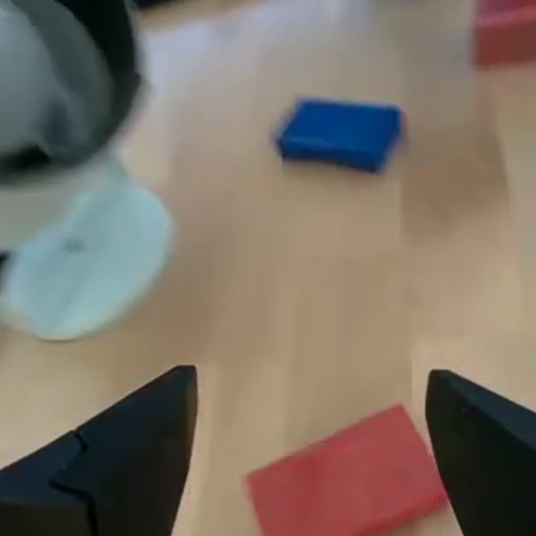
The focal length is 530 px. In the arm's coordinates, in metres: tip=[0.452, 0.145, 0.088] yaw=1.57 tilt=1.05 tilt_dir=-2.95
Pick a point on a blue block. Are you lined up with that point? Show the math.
Blue block: pixel (342, 132)
Spot straight below the gripper: (369, 504)
Error right in the picture ≈ 0.011 m, after correcting for the viewing angle (in raw pixels, the point is left of the landing spot)
Error up in the picture ≈ 0.185 m
Picture right, in the arm's axes = (cos(yaw), sin(yaw)) = (cos(1.57), sin(1.57)) = (0.001, 1.000)
Picture up, in the arm's axes = (-sin(yaw), cos(yaw)) = (-1.000, 0.001)
Move = error right * picture right + error up * picture up = 0.011 * (0.001, 1.000) + 0.185 * (-1.000, 0.001) = (-0.185, 0.011) m
Goal = tip + move = (0.452, 0.145) + (-0.185, 0.011) = (0.267, 0.156) m
Length of the move = sqrt((-0.185)^2 + 0.011^2) = 0.185 m
Lined up (within 0.02 m)? 0.185 >= 0.02, so no
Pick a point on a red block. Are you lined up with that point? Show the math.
Red block: pixel (347, 487)
Spot straight below the gripper: (369, 504)
Error right in the picture ≈ -0.006 m
Error up in the picture ≈ 0.006 m
Picture right, in the arm's axes = (cos(yaw), sin(yaw)) = (cos(1.57), sin(1.57)) = (0.001, 1.000)
Picture up, in the arm's axes = (-sin(yaw), cos(yaw)) = (-1.000, 0.001)
Move = error right * picture right + error up * picture up = -0.006 * (0.001, 1.000) + 0.006 * (-1.000, 0.001) = (-0.006, -0.006) m
Goal = tip + move = (0.452, 0.145) + (-0.006, -0.006) = (0.446, 0.139) m
Length of the move = sqrt((-0.006)^2 + (-0.006)^2) = 0.008 m
Lined up (within 0.02 m)? 0.008 < 0.02, so yes
